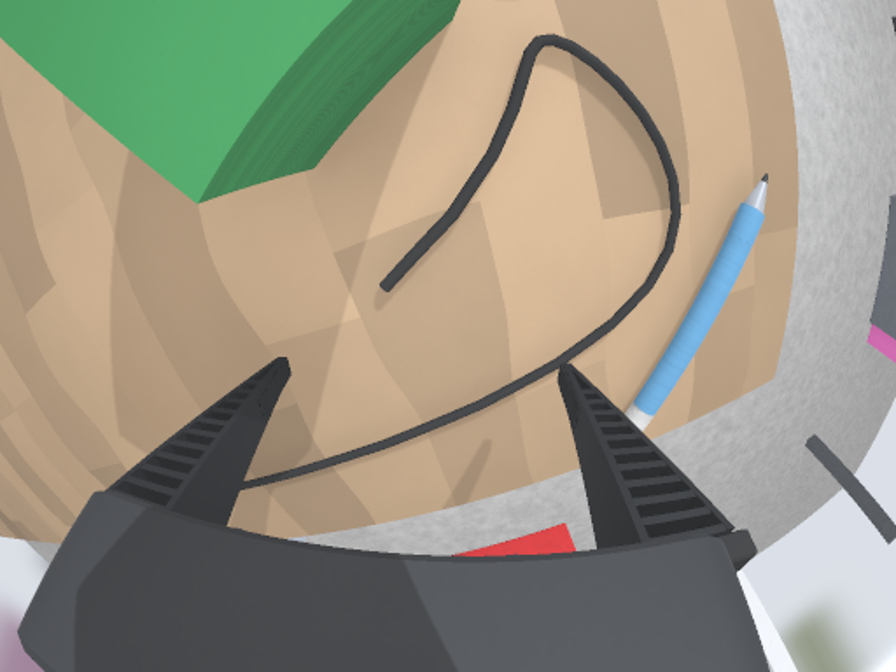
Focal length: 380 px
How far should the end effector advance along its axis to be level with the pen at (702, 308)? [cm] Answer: 2.2
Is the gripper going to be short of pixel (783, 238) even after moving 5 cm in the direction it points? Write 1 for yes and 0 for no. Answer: 0
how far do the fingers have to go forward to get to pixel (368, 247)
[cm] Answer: 1.5
